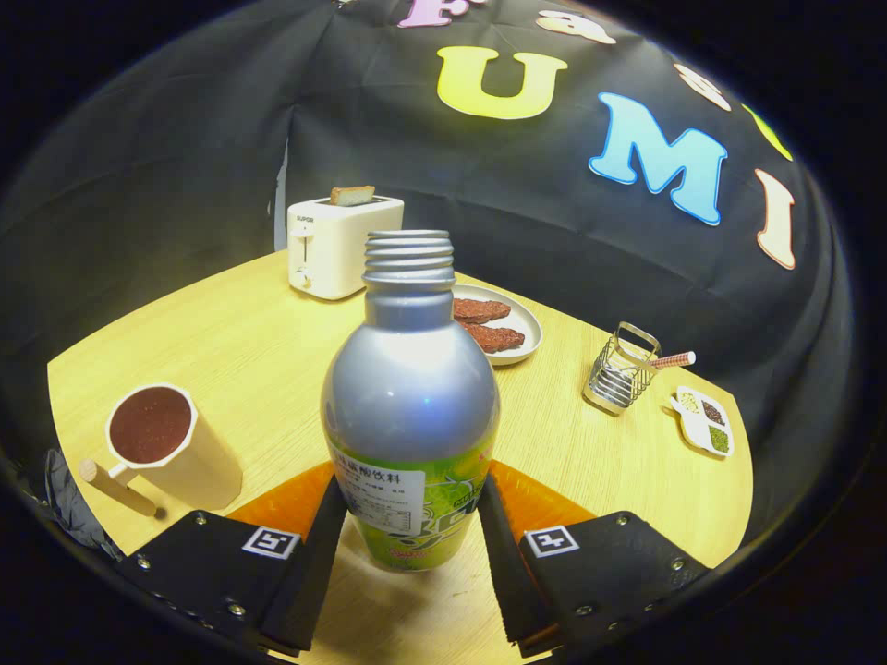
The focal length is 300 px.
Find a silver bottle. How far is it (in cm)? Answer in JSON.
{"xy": [411, 398], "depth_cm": 8.1}
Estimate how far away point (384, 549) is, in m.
0.116
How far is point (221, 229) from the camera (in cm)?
81.0
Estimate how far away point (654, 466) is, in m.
0.252
